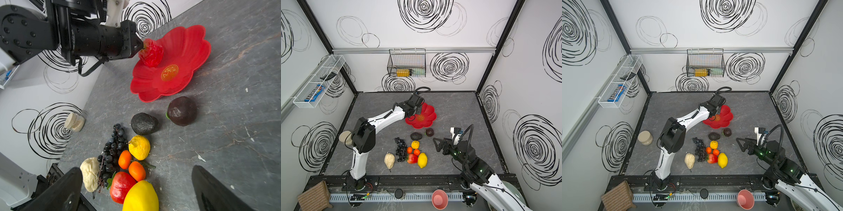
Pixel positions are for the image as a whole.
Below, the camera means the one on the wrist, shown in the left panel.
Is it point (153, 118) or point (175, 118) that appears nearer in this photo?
point (175, 118)

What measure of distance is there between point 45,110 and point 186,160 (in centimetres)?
76.0

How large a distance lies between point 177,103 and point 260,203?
17.4 cm

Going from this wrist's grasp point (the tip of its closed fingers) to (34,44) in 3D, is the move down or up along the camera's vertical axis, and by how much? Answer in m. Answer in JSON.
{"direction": "up", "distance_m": 0.133}

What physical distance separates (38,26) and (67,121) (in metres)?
0.530

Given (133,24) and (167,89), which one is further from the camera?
(167,89)

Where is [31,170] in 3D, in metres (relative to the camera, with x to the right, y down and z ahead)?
(-0.571, 0.315, 0.596)

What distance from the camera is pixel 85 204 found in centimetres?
36.7

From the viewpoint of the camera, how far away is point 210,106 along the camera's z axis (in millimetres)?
263

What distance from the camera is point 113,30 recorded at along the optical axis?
9.41 inches

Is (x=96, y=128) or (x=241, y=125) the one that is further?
(x=96, y=128)

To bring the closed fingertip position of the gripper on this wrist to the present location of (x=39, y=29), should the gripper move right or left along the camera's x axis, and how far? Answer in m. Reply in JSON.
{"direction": "left", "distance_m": 0.140}

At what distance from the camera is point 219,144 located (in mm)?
221

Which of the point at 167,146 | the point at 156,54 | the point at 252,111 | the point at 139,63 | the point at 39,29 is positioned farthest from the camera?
the point at 139,63

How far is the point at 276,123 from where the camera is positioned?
0.621ft

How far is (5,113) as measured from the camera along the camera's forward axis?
0.540 m

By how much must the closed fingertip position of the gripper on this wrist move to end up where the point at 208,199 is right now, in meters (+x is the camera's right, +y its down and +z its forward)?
(0.048, 0.007, -0.016)

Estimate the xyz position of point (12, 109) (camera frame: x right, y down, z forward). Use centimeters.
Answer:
(-63.2, 1.8, 55.8)

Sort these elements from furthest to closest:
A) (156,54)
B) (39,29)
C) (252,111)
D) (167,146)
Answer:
1. (156,54)
2. (167,146)
3. (252,111)
4. (39,29)

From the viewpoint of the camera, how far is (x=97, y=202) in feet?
1.119

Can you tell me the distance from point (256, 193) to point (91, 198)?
39.9 cm

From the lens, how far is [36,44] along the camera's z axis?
0.168 m

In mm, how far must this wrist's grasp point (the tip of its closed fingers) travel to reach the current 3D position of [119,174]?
217

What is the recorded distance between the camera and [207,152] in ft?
0.748

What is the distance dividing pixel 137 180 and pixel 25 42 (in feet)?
1.040

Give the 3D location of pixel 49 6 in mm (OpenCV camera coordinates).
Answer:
(-130, -133, 164)

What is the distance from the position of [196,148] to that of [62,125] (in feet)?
2.478
